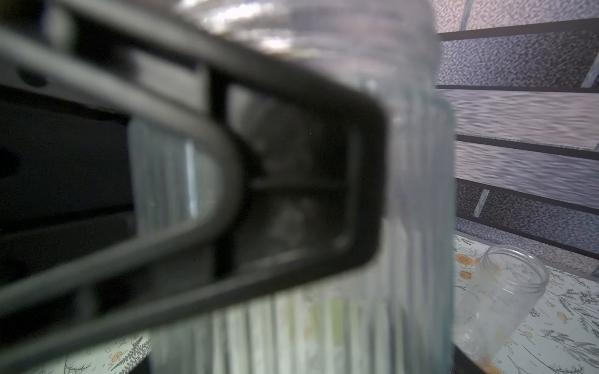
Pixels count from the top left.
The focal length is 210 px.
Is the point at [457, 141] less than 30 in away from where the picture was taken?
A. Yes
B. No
A
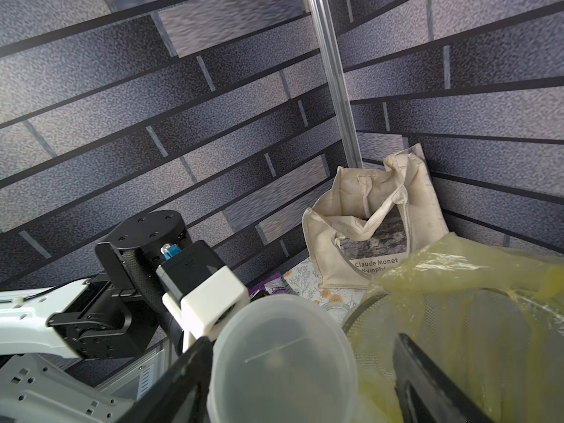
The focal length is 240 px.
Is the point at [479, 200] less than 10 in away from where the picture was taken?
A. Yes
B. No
B
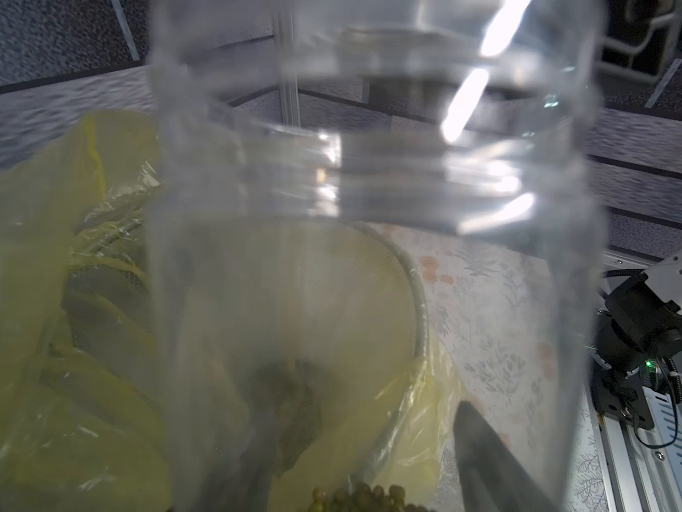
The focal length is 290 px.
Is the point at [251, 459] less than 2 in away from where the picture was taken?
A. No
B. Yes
A
